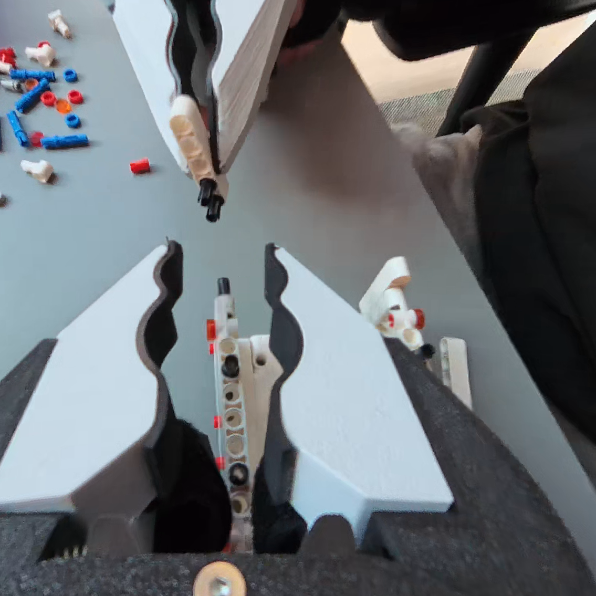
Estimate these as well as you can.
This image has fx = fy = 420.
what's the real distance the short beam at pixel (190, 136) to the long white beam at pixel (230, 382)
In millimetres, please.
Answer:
Roughly 78 millimetres.
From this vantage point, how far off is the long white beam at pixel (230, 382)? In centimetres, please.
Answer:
13.8 centimetres.
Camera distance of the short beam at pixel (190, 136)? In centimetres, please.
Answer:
12.3 centimetres.
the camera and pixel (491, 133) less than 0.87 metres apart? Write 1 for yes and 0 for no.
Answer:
1
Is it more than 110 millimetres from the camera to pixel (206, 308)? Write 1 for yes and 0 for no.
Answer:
1
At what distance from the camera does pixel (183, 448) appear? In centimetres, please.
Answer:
I'd estimate 9.8 centimetres.
